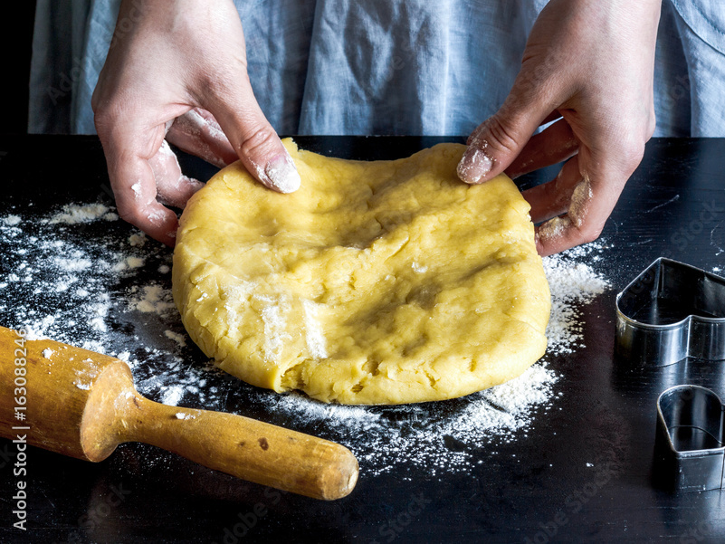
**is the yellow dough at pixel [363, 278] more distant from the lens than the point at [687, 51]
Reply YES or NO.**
NO

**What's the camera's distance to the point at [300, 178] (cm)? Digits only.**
68.5

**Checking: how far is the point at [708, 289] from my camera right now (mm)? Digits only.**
635

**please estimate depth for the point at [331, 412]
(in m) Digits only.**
0.577

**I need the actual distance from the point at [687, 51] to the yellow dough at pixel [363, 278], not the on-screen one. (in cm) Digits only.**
29.8

